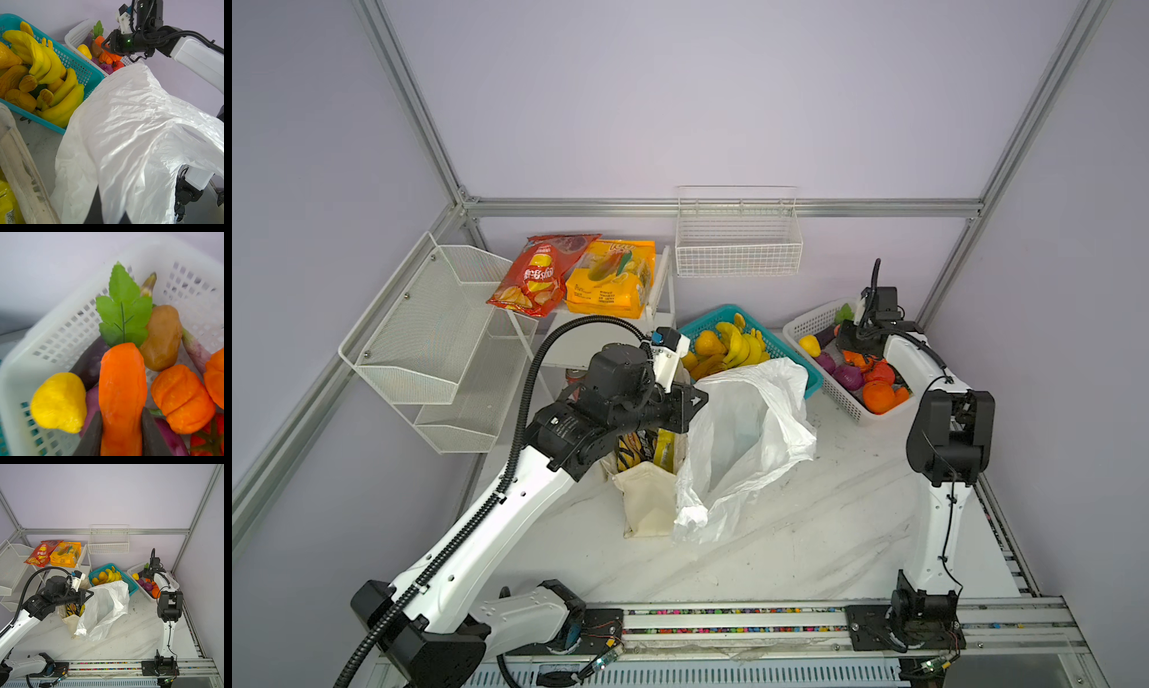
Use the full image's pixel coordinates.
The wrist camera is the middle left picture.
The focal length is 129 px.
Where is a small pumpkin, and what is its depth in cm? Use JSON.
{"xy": [181, 398], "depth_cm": 13.1}
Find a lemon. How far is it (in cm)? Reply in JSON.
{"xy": [60, 402], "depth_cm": 12.9}
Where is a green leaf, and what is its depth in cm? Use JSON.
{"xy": [123, 311], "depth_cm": 10.2}
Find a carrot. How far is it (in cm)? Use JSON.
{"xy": [122, 382], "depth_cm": 8.0}
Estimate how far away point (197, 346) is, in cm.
17.8
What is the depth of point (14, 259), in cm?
16.4
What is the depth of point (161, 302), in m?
0.20
